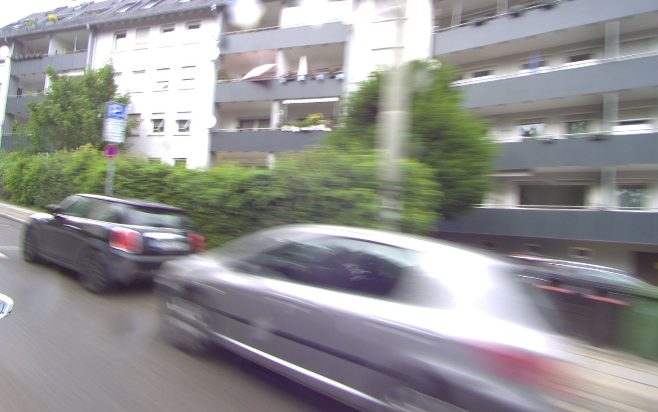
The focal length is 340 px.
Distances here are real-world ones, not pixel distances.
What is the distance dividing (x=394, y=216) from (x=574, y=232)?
401 inches

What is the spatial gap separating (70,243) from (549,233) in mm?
15257

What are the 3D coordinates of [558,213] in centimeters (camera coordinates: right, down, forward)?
(902, -6, 1340)

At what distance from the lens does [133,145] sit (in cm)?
2162

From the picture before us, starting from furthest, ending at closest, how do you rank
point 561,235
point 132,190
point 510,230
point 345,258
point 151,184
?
1. point 510,230
2. point 561,235
3. point 132,190
4. point 151,184
5. point 345,258

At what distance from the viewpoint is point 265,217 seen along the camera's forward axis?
29.4 ft

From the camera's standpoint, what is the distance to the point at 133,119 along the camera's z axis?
1975cm

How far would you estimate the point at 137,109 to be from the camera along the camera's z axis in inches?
857

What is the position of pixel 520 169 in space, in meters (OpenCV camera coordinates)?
(8.22, -1.89, 14.61)

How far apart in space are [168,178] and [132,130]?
46.1 feet

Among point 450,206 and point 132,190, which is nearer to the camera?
point 450,206

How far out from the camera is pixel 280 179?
27.8ft

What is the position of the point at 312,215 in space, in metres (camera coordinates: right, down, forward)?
(-0.43, 0.00, 7.92)

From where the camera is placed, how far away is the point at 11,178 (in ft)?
56.0

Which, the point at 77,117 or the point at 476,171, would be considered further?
the point at 77,117

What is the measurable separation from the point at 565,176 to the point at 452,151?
324 inches

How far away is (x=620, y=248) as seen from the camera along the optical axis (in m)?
13.4

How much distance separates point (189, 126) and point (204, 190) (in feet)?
41.6

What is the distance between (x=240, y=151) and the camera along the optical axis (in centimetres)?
1878

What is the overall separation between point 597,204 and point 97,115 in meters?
25.1

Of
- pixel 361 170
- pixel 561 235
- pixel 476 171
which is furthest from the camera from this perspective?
pixel 561 235

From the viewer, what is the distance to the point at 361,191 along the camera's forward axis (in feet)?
22.7

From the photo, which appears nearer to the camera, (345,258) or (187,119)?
(345,258)
